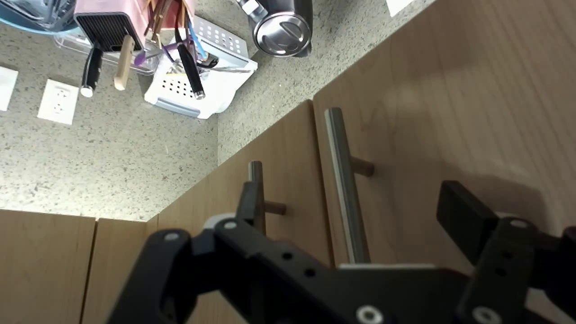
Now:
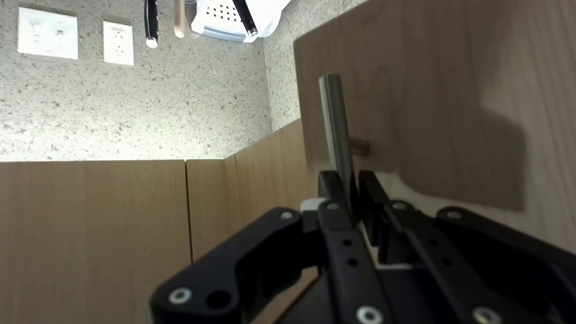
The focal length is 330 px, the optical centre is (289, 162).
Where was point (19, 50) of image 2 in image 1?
out of view
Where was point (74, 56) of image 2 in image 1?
[4, 108]
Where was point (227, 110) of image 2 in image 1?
[169, 181]
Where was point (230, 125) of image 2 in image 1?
[170, 197]
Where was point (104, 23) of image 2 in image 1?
[48, 81]
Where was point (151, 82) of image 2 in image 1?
[87, 143]
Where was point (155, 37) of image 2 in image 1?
[91, 86]
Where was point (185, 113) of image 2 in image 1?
[120, 180]
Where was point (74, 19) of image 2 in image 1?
[15, 73]
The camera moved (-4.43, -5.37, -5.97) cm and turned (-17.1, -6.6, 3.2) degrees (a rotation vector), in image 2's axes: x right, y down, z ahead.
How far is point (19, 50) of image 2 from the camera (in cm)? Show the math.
In image 1: out of view, so can't triangulate
Estimated depth ≈ 74.6 cm
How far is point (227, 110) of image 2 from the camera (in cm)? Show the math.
In image 1: (169, 181)
Lens distortion: small
Corrected for the turn = (169, 181) rotated by (17.1, 6.6, -3.2) degrees = (207, 88)
Disparity in y = 88 - 110 = -22 px
Pixels from centre = 88 - 162 = -74 px
Depth = (focal length * move down - pixels from centre * move ahead) / disparity = (330 * (-5.37) - (-74) * (-5.97)) / (-22) = (-1772.1 - 441.78) / (-22) = -2213.88 / (-22) = 100.6 cm
